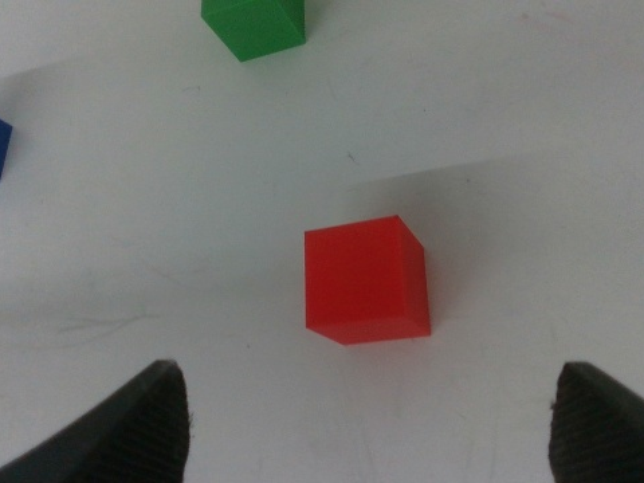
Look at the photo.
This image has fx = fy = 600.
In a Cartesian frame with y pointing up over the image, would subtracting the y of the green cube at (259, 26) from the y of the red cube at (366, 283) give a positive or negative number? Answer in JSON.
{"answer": "negative"}
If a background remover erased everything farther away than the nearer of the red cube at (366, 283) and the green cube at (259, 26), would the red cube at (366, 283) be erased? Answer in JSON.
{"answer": "no"}
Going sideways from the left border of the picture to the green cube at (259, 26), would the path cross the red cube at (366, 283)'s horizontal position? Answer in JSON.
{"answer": "no"}
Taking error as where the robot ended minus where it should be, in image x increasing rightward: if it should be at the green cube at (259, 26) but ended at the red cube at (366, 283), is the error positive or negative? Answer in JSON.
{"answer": "positive"}
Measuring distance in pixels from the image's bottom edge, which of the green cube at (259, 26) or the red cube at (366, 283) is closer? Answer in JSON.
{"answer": "the red cube"}
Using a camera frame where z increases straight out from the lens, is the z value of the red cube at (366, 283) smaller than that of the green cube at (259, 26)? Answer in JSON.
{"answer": "yes"}
